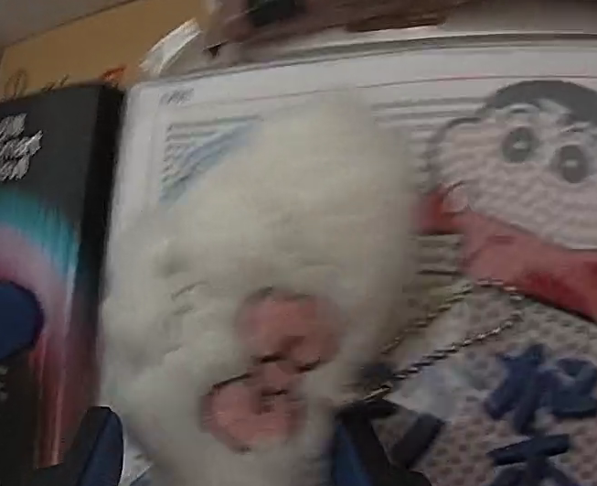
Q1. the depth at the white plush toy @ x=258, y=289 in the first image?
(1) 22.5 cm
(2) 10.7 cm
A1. 2

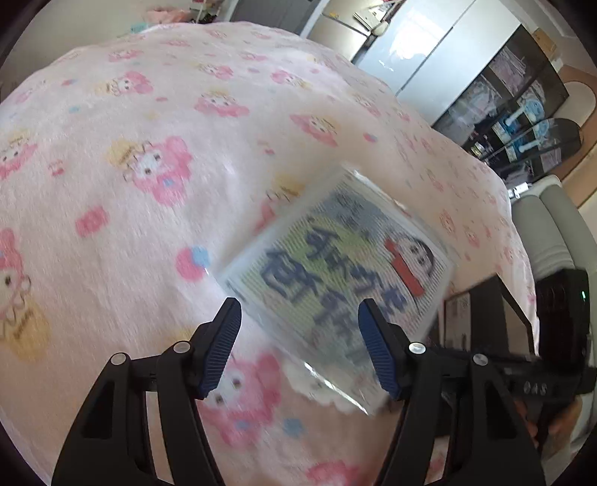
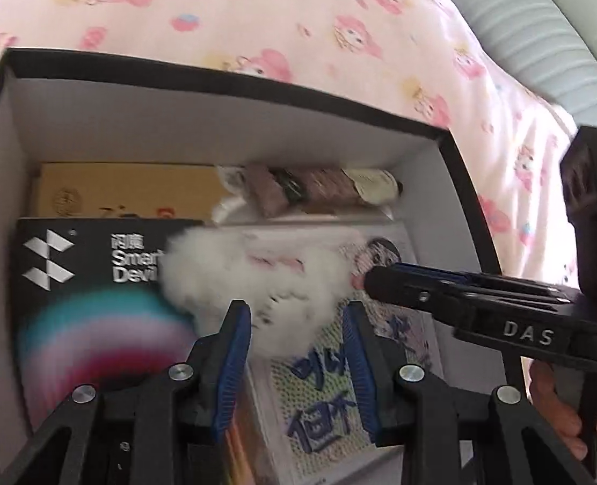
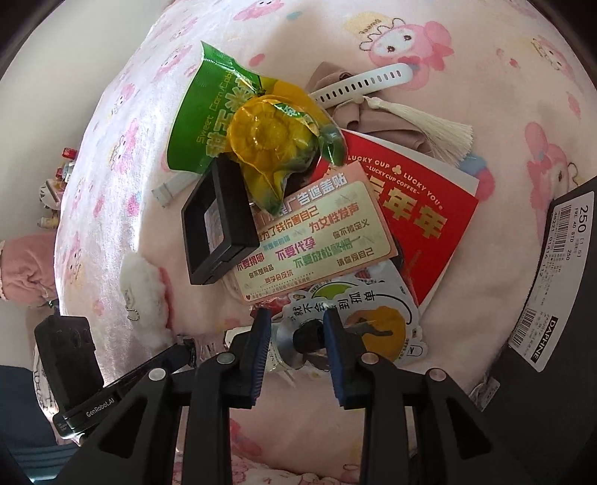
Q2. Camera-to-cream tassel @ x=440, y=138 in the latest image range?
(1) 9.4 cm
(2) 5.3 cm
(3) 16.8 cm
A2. 1

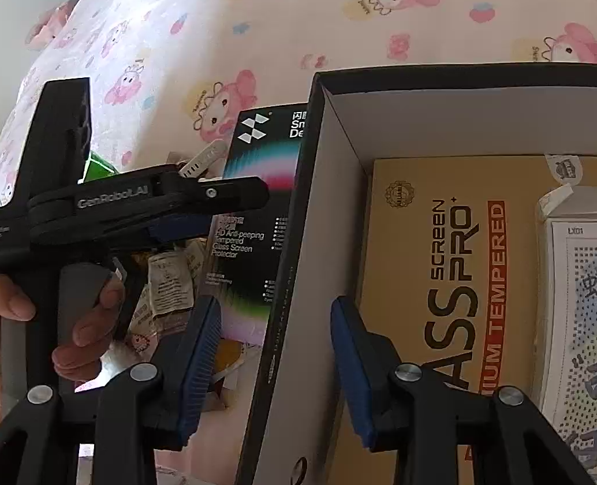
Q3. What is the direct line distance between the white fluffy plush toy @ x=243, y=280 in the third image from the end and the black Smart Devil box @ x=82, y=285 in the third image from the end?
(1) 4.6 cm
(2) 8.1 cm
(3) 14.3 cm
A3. 2

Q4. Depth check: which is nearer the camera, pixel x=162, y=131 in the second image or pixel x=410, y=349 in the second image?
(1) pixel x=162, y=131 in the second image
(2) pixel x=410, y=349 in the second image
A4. 2

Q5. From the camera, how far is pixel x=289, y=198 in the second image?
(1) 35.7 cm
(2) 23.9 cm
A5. 2

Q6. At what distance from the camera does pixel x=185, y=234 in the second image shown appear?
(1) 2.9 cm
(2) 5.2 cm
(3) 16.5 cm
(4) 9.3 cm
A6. 3

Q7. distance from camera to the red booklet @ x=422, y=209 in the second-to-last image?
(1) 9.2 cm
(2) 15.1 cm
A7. 1

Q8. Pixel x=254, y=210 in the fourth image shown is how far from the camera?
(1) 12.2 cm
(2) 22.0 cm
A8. 1

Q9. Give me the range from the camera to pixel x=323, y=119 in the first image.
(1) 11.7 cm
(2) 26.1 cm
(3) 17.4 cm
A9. 1

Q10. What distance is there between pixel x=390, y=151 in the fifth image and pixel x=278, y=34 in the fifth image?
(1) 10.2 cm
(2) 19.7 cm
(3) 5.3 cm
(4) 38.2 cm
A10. 2

